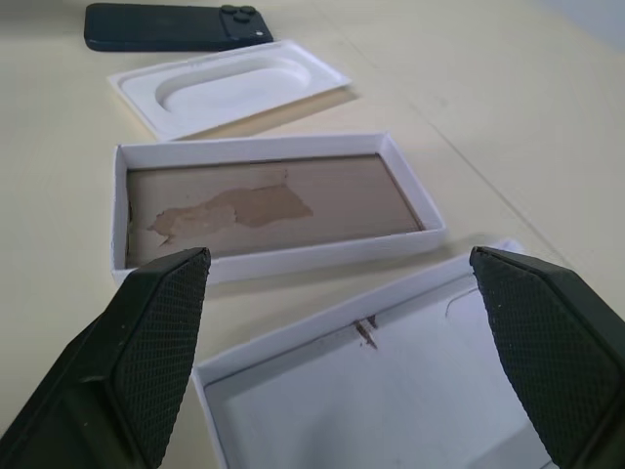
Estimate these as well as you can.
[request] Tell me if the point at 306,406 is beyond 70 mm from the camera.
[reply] Yes.
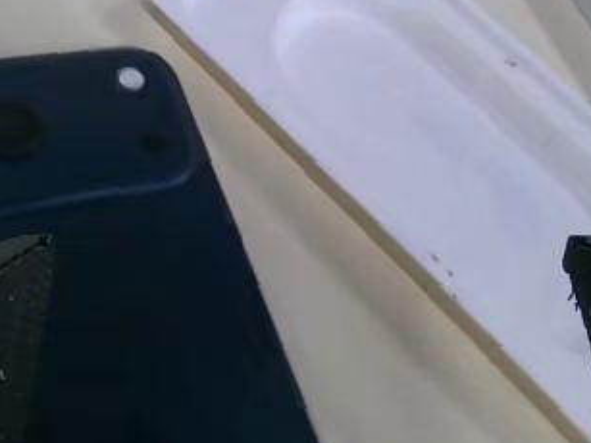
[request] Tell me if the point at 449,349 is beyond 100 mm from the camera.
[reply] Yes.
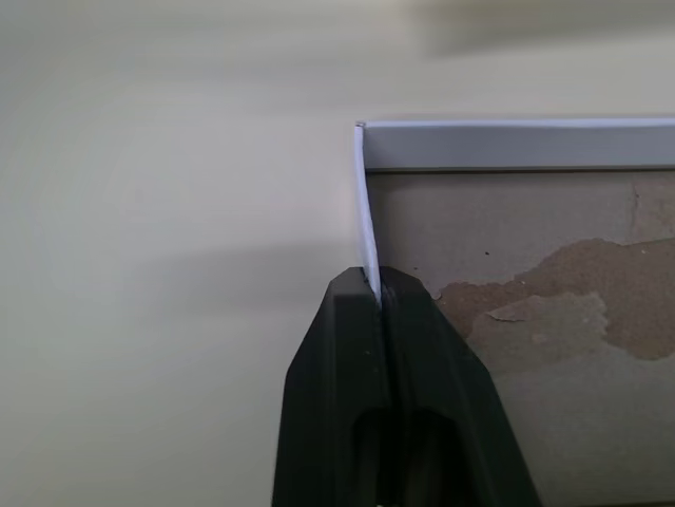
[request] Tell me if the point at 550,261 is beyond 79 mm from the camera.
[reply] Yes.
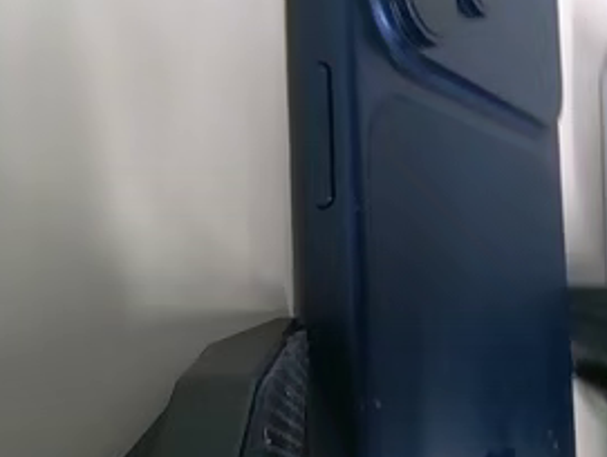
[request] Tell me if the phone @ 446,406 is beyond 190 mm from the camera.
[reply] No.
